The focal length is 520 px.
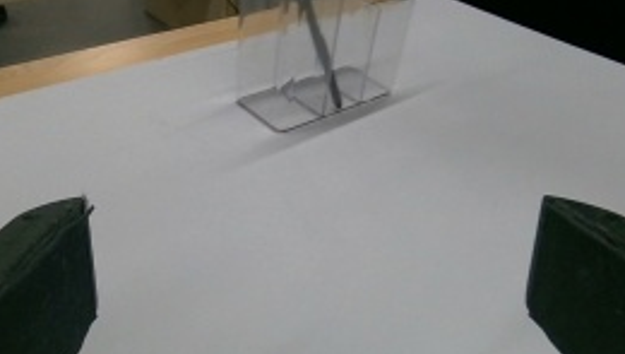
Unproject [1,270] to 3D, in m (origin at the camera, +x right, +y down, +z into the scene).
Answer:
(-0.040, 0.012, 0.063)

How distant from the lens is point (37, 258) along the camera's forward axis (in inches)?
2.74

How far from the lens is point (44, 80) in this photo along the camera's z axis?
44.7 cm

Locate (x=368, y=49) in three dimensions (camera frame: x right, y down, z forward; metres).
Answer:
(0.041, -0.095, 0.400)

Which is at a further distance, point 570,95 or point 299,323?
point 570,95

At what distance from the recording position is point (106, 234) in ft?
0.923

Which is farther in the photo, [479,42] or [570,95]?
[479,42]

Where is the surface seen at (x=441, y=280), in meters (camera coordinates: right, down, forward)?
(0.068, 0.056, 0.288)

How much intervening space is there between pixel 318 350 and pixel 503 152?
0.762 ft

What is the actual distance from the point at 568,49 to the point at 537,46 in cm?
3.5

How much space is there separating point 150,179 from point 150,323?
112mm

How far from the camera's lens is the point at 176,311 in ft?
0.809

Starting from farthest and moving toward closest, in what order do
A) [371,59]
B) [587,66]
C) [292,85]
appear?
[587,66] > [371,59] > [292,85]

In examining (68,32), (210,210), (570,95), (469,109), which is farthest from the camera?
(68,32)

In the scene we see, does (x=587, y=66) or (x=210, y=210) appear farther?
(x=587, y=66)

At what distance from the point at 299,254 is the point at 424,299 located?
7.0cm

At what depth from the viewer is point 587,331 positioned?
0.086 metres

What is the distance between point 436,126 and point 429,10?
27.6 cm

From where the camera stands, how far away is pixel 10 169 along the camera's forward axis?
1.032 ft

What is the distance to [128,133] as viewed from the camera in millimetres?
361

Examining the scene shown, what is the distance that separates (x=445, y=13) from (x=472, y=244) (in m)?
0.407

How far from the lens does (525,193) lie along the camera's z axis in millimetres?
363

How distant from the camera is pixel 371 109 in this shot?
432mm
